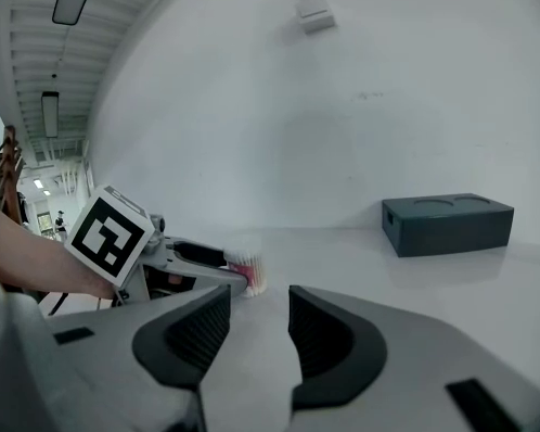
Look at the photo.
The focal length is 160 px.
Of the cotton swab container at pixel column 247, row 270 and the surface at column 346, row 306, which has the smaller depth?
=> The surface at column 346, row 306.
what depth is the surface at column 205, row 105 at
Measure in inches. Round it. Say it as you would aloud.
=> Nineteen inches.
How far from the cotton swab container at pixel column 247, row 270 is the surface at column 305, row 140 (inches)? Round it. Say it as you would aloud.
=> Fourteen inches.
